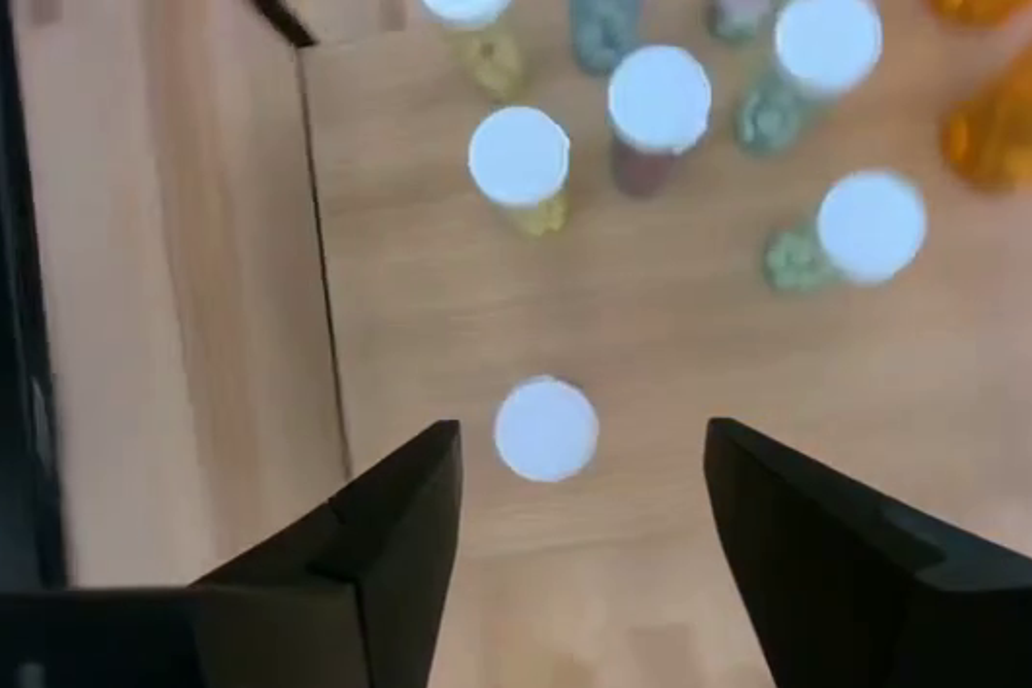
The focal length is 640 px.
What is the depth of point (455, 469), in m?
0.097
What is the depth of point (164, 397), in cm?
28.6
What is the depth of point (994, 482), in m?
0.211
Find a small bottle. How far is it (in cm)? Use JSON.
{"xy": [661, 84], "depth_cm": 16.3}
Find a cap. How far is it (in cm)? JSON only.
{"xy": [549, 418], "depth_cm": 16.2}
